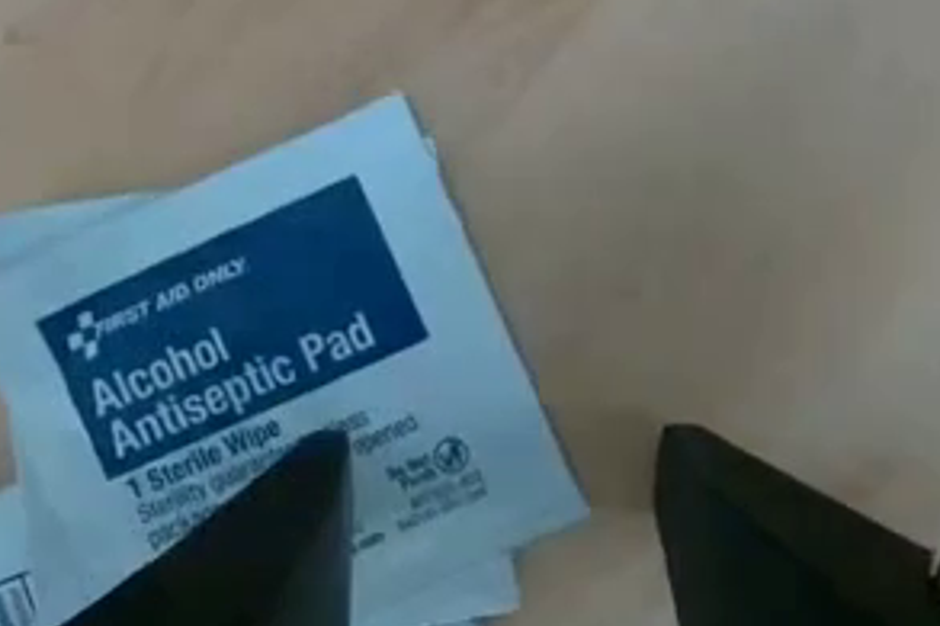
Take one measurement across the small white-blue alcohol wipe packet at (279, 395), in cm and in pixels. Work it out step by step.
True size ≈ 5.1 cm
Edges: (30, 505), (491, 303)
Apparent size = √((491 − 30)² + (505 − 303)²) = 503 px
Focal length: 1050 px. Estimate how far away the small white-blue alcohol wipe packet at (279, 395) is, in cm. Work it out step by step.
Distance = focal length × true size ÷ apparent size = 1050 × 5.1 ÷ 503 = 10.6 cm
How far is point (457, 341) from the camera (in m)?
0.10
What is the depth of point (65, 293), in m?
0.11
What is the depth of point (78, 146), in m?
0.11
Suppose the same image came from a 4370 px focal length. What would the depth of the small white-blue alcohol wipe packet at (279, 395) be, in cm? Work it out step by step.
Distance = focal length × true size ÷ apparent size = 4370 × 5.1 ÷ 503 = 44.3 cm
